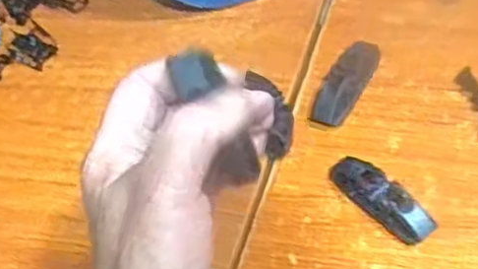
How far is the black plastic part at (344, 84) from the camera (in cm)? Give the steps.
Edge pixels: (369, 43), (319, 124)
Actual span ~ 6.2 cm
Span in pixels = sqrt((369 - 319)**2 + (124 - 43)**2) = 95 px
Focal length ~ 680 px
Distance from the camera = focal length * actual span / span in pixels = 680 * 6.2 / 95 = 44.4 cm
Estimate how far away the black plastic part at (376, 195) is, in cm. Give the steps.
Edge pixels: (337, 161), (429, 235)
Actual span ~ 6.8 cm
Span in pixels = sqrt((429 - 337)**2 + (235 - 161)**2) = 118 px
Distance from the camera = focal length * actual span / span in pixels = 680 * 6.8 / 118 = 39.2 cm
